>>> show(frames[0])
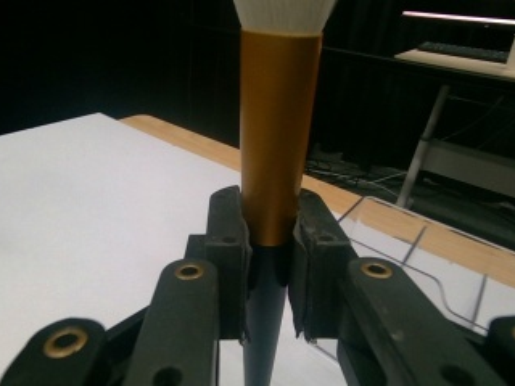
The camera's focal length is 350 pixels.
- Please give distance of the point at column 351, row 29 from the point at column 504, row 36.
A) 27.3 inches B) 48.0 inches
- A
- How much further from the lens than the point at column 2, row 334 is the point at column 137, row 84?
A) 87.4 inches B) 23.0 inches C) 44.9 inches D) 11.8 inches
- C
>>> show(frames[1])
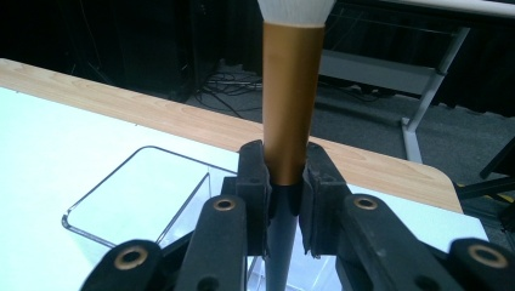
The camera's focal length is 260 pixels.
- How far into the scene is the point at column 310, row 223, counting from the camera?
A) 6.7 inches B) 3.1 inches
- B
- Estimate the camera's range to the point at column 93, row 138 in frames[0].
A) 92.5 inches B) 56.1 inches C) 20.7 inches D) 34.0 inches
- C
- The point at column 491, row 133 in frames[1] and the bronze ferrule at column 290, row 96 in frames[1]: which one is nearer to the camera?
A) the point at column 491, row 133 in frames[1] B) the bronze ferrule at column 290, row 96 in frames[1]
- B
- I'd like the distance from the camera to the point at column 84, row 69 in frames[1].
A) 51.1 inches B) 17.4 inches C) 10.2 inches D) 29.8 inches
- A
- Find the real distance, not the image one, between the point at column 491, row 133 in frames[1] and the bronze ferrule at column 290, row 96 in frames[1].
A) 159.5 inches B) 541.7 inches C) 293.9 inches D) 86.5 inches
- D
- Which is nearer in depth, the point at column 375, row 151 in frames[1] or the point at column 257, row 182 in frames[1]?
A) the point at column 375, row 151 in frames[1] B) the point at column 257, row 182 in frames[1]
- B
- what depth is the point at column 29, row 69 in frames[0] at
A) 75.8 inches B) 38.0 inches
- B
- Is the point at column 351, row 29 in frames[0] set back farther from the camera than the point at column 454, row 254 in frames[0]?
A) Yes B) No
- A
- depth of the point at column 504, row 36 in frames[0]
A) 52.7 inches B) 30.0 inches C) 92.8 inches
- A
